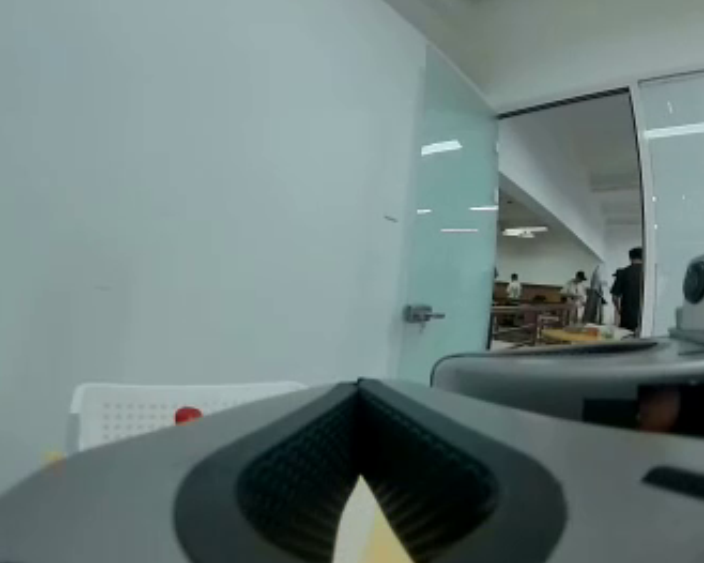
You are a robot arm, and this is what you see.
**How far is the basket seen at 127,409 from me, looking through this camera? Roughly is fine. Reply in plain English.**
Depth: 0.4 m.

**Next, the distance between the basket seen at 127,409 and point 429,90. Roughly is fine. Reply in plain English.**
Looks like 1.7 m.

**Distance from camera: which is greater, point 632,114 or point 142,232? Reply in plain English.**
That would be point 632,114.

